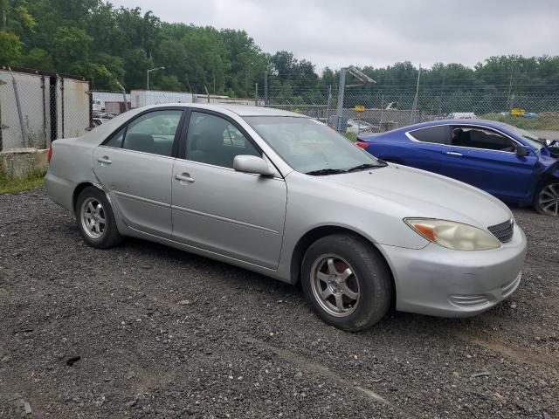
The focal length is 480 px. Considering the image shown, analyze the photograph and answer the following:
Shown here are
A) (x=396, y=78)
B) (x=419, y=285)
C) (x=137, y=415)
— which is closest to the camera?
(x=137, y=415)

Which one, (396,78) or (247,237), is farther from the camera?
(396,78)

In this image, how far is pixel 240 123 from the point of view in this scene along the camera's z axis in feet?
13.2

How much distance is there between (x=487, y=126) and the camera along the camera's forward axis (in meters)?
7.68

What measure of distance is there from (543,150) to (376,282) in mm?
5897

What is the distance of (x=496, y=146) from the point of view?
24.9 feet

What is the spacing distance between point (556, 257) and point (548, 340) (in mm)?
2196

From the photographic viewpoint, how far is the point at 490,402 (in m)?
2.64

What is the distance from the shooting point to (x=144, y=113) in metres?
4.70

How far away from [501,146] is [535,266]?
10.6ft

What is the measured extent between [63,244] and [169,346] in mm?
2610

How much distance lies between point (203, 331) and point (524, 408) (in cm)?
199

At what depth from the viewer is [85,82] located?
1198 cm

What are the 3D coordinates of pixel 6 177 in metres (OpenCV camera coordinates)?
(-4.80, -0.56, 8.48)

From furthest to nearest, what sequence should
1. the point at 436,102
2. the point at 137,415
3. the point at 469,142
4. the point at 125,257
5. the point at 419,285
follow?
the point at 436,102 > the point at 469,142 > the point at 125,257 > the point at 419,285 > the point at 137,415

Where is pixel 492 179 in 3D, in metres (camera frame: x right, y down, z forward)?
(3.30, -0.47, 7.47)

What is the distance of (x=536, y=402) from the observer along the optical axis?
2.65m

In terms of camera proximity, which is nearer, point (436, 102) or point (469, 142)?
point (469, 142)

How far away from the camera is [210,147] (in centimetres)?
415

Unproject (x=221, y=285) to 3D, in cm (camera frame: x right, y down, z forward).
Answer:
(-50, 65, 413)

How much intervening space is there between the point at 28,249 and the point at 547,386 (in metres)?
4.71

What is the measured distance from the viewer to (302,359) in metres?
3.01

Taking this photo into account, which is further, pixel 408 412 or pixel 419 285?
pixel 419 285
